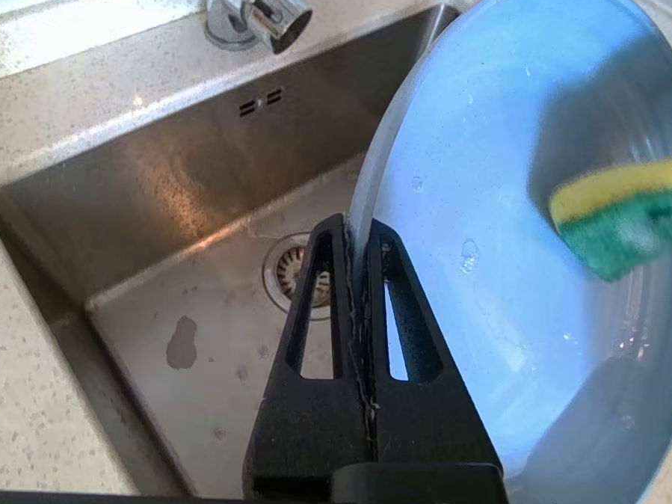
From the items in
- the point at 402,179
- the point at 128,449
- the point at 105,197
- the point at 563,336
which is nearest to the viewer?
the point at 402,179

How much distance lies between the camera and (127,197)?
0.438 meters

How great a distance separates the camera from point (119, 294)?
1.712 ft

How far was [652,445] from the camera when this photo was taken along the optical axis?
203mm

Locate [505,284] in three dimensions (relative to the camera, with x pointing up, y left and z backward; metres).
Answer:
(-0.013, -0.067, -0.198)

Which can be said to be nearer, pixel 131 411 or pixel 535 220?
pixel 535 220

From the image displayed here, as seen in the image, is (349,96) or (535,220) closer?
(535,220)

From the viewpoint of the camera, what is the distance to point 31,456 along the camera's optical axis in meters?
0.254

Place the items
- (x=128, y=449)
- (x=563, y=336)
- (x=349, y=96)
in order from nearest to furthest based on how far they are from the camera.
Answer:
(x=563, y=336) < (x=128, y=449) < (x=349, y=96)

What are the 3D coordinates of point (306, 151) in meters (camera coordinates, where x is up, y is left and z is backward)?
(0.119, 0.036, -0.577)

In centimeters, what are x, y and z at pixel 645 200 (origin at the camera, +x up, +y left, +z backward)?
(1.8, -10.7, -17.7)

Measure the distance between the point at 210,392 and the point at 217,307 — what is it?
3.69 inches

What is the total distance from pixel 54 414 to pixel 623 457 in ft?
0.928

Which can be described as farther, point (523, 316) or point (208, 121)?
point (208, 121)

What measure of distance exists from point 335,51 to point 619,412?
1.298ft

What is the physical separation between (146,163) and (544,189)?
33.9 centimetres

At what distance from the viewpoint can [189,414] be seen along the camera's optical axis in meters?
0.481

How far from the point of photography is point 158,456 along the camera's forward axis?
436mm

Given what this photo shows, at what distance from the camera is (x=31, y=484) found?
24.8cm

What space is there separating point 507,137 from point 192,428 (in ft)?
1.364

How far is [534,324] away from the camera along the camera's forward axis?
207 mm

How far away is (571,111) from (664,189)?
50 mm

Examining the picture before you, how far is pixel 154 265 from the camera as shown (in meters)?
0.539
